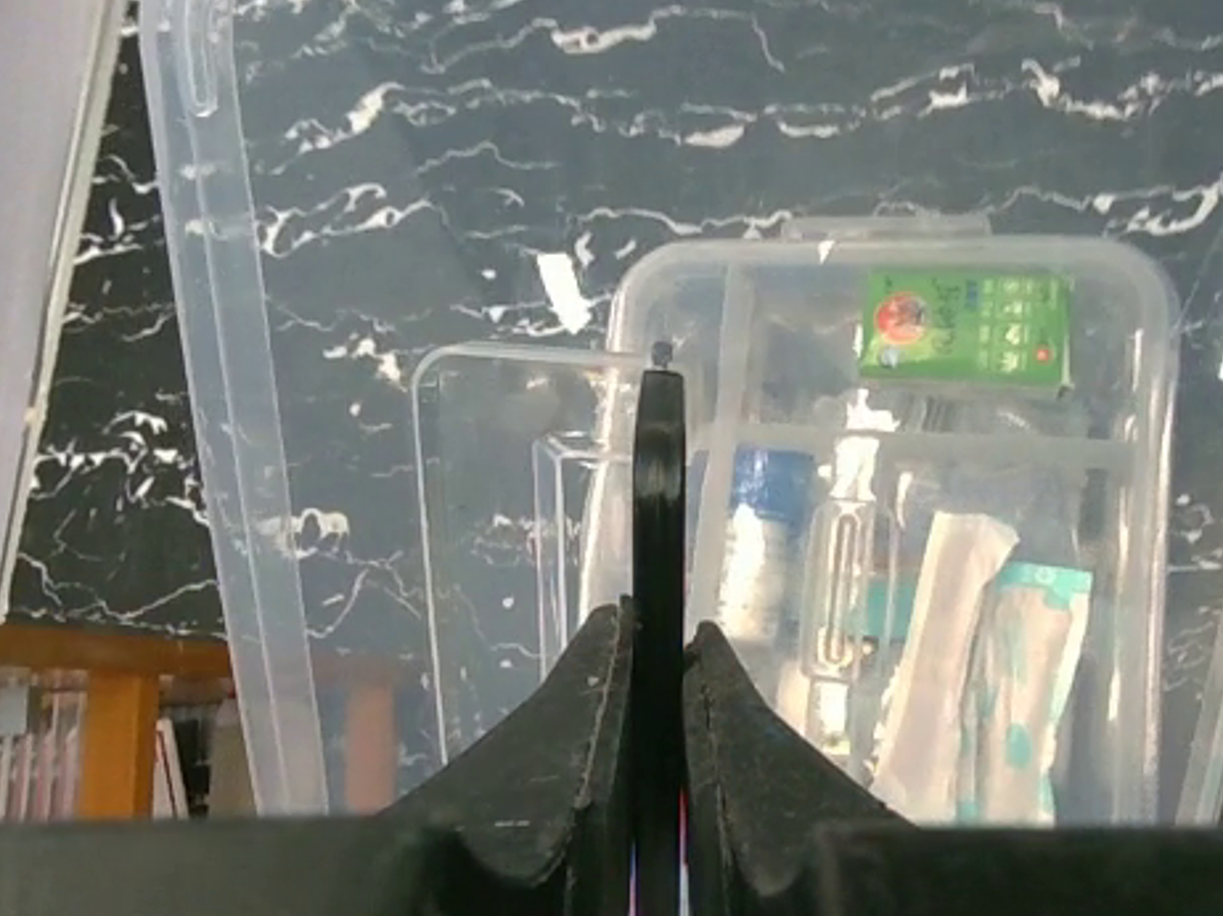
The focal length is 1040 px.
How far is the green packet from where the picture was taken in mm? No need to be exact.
289
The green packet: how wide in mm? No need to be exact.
32
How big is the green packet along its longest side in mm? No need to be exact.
57
